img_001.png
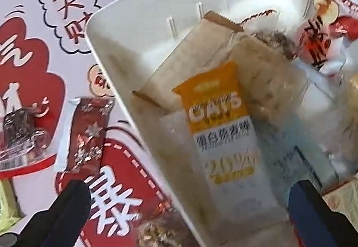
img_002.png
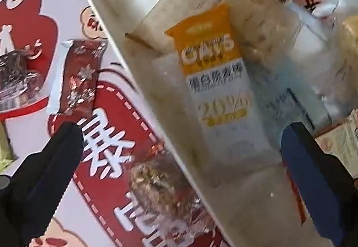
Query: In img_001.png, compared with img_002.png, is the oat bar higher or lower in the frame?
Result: lower
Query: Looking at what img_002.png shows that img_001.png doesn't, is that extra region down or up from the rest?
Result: down
